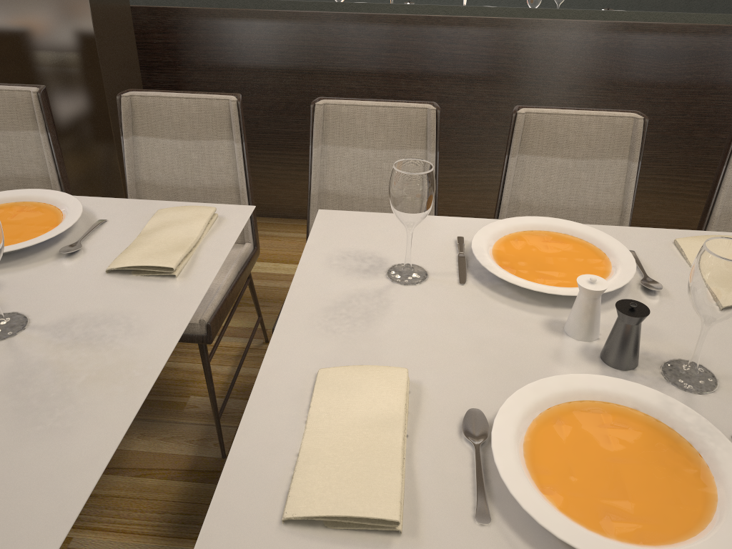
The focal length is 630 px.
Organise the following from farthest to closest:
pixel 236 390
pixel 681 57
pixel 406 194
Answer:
pixel 681 57, pixel 236 390, pixel 406 194

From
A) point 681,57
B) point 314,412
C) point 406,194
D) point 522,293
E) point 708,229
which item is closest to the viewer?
point 314,412

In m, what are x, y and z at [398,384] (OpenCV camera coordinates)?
(0.05, 0.20, 0.93)

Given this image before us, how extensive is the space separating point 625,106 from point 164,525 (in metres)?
2.38

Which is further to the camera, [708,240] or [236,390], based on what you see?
[236,390]

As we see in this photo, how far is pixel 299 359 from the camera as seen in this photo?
102 centimetres

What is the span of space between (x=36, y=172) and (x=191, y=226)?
0.87 meters

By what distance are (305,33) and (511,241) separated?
1740mm

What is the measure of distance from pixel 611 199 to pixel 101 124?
181 cm

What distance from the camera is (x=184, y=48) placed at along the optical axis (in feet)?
9.16

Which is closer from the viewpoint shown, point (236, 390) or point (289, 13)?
point (236, 390)

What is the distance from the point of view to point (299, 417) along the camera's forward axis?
904mm

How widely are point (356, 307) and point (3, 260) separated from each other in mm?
728

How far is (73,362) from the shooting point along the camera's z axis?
3.29ft

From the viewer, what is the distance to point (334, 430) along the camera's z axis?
871 millimetres

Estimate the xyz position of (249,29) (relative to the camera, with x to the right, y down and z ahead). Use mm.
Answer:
(-504, -940, 2729)

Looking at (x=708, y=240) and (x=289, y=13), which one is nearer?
(x=708, y=240)

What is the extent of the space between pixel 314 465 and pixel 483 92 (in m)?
2.25

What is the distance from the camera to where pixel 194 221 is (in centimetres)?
139

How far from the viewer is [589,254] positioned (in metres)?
1.29

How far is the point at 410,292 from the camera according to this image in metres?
1.20

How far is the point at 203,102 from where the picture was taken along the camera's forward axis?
181 cm

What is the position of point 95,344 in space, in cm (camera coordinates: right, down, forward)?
(-45, 16, 104)
